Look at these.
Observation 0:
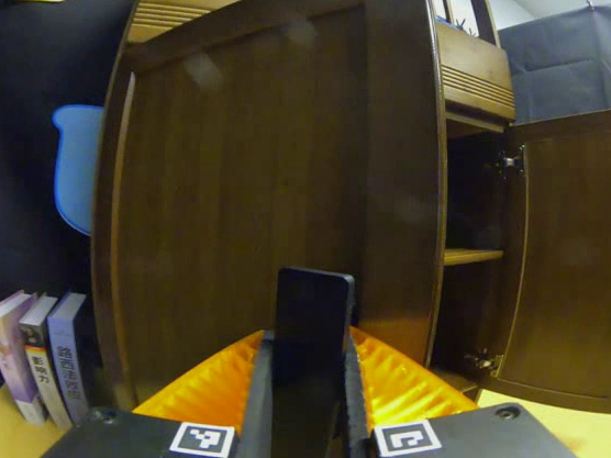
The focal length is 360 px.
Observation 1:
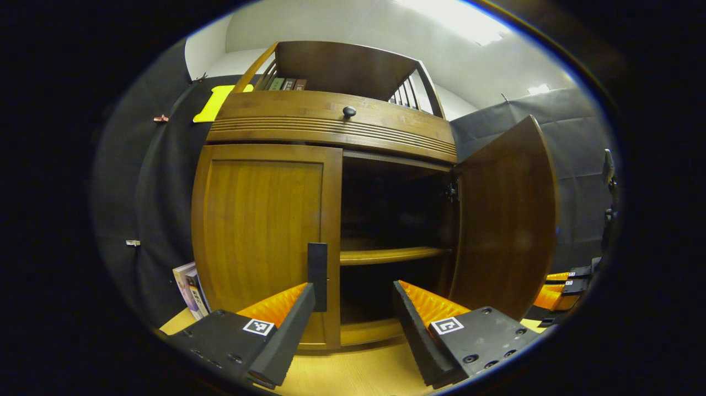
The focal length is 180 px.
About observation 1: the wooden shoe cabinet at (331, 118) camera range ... 31.3 cm
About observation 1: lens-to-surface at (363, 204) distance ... 68.3 cm
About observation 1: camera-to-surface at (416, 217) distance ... 53.6 cm
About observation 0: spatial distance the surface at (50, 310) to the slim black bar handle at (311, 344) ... 52.6 cm
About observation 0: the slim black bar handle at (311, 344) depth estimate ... 11.4 cm
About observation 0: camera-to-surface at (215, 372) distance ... 10.7 cm
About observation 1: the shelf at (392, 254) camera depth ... 37.1 cm
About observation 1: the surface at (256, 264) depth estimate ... 25.6 cm
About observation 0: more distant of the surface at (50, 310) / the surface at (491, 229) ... The surface at (491, 229)
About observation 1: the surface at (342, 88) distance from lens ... 70.1 cm
